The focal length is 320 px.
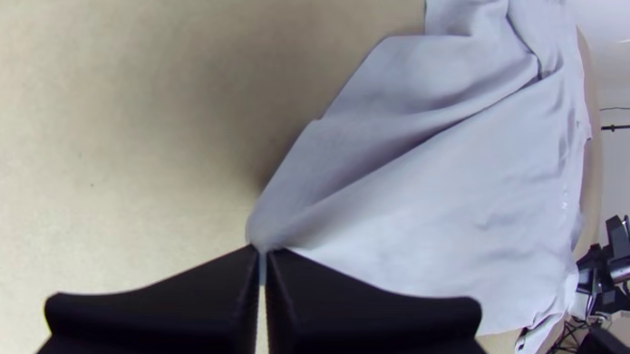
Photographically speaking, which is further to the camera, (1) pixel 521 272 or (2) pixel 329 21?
(1) pixel 521 272

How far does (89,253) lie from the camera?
108 millimetres

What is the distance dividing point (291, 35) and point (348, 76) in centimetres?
3.9

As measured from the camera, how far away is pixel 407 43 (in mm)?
185

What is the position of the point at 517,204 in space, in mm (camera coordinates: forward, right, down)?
(255, 197, 27)

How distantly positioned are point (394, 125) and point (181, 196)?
11.9 centimetres

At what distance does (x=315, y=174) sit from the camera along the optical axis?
0.501ft

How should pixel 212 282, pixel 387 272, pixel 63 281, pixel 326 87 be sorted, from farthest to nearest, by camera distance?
pixel 387 272
pixel 326 87
pixel 63 281
pixel 212 282

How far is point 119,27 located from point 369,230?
16.9cm

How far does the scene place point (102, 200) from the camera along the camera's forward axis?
4.37 inches

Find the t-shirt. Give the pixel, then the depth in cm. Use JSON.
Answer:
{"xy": [446, 191], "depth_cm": 20.6}

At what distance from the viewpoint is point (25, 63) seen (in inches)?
3.48

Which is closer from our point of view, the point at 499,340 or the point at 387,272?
the point at 387,272

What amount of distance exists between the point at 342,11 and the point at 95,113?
0.14m

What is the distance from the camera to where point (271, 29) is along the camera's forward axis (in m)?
0.15

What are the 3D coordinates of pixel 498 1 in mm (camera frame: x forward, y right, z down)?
(242, 197, -173)

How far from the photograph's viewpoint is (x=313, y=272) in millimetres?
72

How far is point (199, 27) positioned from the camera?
129 mm
